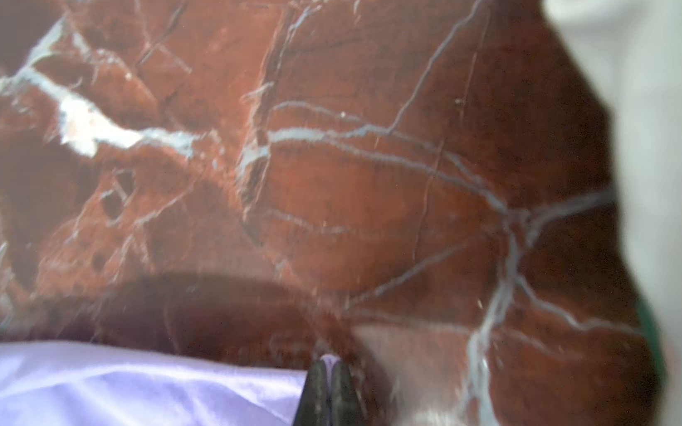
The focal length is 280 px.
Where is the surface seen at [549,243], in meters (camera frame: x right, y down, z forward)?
(0.073, 0.010, 0.102)

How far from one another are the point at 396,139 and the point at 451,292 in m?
0.06

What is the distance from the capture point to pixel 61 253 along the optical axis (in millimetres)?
122

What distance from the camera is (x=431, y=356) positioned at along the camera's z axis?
110 millimetres

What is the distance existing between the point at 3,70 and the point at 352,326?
18.4 cm

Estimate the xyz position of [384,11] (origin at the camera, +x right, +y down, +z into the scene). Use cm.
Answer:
(1.5, -6.6, 10.0)

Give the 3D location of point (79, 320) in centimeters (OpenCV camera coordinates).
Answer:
(-12.2, 4.7, 12.4)

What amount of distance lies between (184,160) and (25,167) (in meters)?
0.08

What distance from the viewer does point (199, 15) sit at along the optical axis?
4.15 inches

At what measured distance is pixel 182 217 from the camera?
114 millimetres

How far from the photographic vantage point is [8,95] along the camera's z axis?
0.382ft

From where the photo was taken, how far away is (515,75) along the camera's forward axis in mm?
98

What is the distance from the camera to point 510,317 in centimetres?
10.6

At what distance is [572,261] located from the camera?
0.334ft

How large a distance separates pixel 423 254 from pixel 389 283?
0.65 inches

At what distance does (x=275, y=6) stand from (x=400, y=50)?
49 millimetres

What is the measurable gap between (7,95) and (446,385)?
0.22m

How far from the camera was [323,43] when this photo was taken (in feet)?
0.34

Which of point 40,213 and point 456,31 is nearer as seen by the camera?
point 456,31
